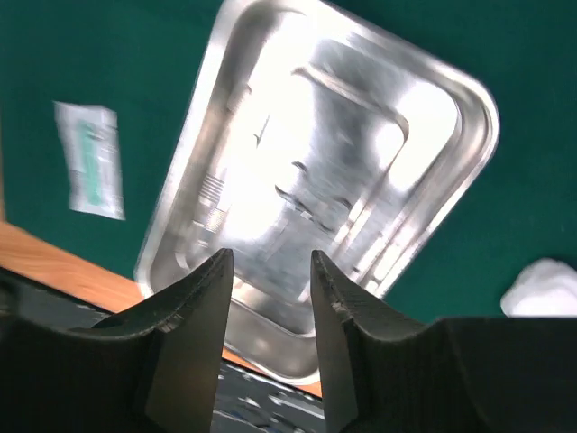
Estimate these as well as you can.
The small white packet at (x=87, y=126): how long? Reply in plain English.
Estimated 9 centimetres.

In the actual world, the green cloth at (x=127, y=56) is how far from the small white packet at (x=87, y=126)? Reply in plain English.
Straight line: 7 centimetres.

